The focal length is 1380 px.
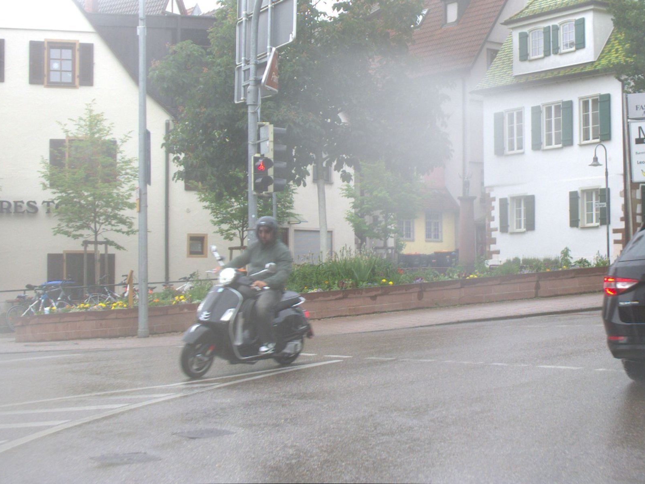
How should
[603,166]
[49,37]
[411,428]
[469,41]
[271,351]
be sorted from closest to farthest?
[411,428] < [271,351] < [49,37] < [603,166] < [469,41]

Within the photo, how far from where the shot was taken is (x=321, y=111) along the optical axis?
26.1m

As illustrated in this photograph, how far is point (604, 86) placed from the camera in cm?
4968

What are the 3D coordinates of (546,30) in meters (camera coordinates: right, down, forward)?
(8.50, -7.97, 52.52)

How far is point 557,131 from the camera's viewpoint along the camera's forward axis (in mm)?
51584

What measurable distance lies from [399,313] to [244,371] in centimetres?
983

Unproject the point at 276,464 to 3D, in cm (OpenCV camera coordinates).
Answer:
(-28, 134, 840)

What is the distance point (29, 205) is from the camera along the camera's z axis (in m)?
39.6

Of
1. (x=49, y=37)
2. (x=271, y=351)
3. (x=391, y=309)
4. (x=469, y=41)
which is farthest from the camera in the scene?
(x=469, y=41)

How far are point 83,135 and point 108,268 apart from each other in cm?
490

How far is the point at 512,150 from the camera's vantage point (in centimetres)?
5322

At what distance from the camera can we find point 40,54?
131 feet

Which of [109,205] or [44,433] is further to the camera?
[109,205]

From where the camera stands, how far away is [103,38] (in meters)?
40.4

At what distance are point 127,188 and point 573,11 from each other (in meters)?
19.5

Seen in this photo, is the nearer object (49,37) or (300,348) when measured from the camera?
(300,348)

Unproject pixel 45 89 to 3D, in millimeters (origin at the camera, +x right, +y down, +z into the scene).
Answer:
(-8025, -4395, 39924)

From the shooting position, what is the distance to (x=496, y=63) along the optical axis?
205ft

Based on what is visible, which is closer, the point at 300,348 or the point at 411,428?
the point at 411,428

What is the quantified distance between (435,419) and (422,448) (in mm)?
1382

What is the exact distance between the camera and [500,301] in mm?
24690

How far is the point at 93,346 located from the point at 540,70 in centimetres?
3543

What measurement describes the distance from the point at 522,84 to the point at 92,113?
62.7ft
